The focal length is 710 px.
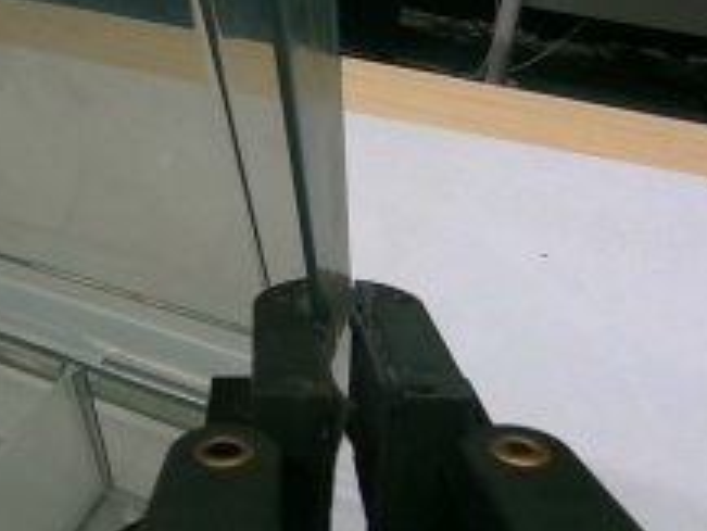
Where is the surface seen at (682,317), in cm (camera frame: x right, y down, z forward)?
(9.3, 1.5, 21.4)

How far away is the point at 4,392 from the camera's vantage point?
146mm

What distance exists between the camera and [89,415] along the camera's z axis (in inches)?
5.25

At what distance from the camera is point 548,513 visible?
0.062 meters

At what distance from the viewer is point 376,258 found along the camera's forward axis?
225 mm

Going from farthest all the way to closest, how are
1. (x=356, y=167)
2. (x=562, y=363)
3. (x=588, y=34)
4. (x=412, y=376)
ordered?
1. (x=588, y=34)
2. (x=356, y=167)
3. (x=562, y=363)
4. (x=412, y=376)

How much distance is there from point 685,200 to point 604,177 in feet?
0.090

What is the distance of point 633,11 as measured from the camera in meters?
1.467

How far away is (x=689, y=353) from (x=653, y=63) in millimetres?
1873

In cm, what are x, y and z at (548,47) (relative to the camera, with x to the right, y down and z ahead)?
(46.8, -53.0, 181.6)

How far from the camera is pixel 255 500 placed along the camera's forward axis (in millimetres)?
62

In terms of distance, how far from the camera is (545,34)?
1812 millimetres

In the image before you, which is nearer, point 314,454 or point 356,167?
point 314,454

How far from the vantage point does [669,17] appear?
1455mm

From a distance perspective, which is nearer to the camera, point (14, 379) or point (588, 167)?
point (14, 379)

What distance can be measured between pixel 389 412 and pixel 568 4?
1.581 metres

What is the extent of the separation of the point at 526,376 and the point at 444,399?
0.122m

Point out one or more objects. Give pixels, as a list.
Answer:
- lid (73,154)
